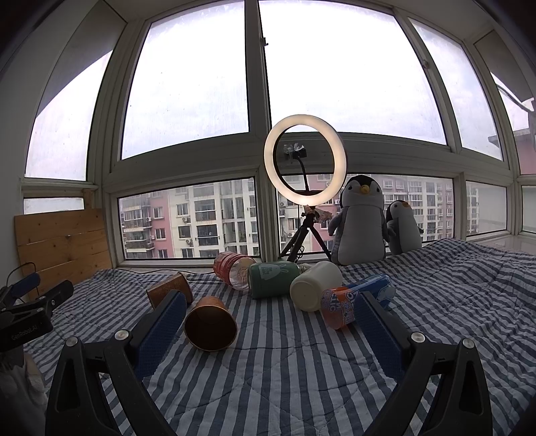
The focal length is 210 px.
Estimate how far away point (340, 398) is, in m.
0.154
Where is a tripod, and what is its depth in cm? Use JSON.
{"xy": [302, 230], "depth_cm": 60.5}
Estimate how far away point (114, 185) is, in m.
0.695
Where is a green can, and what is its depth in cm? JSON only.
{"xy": [267, 279], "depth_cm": 41.9}
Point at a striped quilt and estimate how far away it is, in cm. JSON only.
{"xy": [291, 374], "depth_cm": 20.3}
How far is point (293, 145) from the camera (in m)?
0.619
